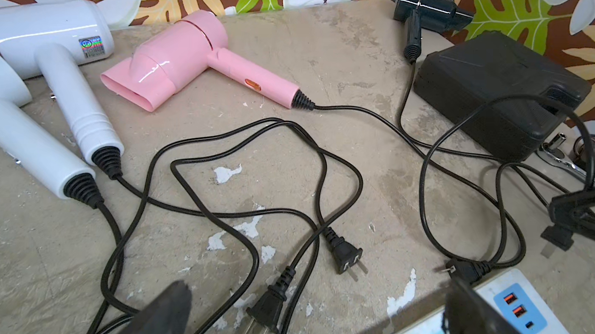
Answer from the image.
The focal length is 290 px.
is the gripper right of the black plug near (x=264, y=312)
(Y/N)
Y
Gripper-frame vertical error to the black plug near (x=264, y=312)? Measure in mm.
down: 128
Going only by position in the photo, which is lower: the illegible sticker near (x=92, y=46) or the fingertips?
the fingertips
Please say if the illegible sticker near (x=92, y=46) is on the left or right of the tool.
left
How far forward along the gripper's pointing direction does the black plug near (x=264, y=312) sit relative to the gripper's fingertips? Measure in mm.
78
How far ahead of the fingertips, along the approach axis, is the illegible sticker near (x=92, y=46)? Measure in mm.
316
